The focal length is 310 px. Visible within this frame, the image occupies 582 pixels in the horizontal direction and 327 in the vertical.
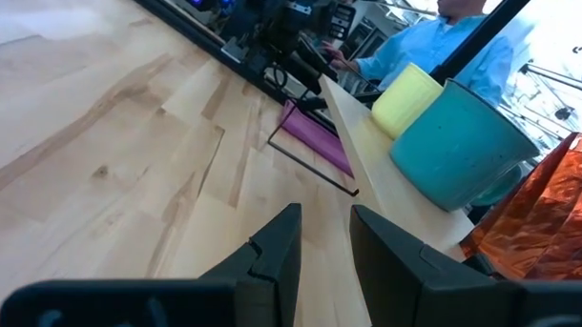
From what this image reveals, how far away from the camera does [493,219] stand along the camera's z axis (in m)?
0.252

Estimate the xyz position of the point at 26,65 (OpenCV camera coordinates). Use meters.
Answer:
(-0.255, -0.095, 0.302)

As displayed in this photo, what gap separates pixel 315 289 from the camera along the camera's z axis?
329mm

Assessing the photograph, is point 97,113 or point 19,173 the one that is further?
point 97,113

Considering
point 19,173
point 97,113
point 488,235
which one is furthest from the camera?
point 97,113

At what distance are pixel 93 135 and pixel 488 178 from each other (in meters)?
0.377

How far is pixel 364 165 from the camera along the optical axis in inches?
9.63

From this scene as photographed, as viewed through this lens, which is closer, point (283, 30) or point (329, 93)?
point (329, 93)

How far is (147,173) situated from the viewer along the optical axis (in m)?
0.298

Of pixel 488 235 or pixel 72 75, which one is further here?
pixel 72 75

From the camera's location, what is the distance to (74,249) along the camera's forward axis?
0.675 ft

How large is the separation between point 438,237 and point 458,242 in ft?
0.152

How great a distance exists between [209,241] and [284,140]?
12.71 inches

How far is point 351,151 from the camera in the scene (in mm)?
267

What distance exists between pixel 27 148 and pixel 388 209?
271mm

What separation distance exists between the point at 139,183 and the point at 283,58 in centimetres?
51.4

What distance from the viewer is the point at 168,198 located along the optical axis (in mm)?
290

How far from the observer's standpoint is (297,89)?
778 millimetres

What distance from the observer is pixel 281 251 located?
7.0 cm

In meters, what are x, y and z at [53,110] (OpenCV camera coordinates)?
(-0.214, -0.048, 0.282)

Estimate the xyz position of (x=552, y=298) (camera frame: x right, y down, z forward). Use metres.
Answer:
(0.030, 0.015, 0.034)

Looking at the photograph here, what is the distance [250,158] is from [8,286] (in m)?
0.303

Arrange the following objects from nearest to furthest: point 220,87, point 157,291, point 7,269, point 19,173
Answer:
point 157,291 < point 7,269 < point 19,173 < point 220,87
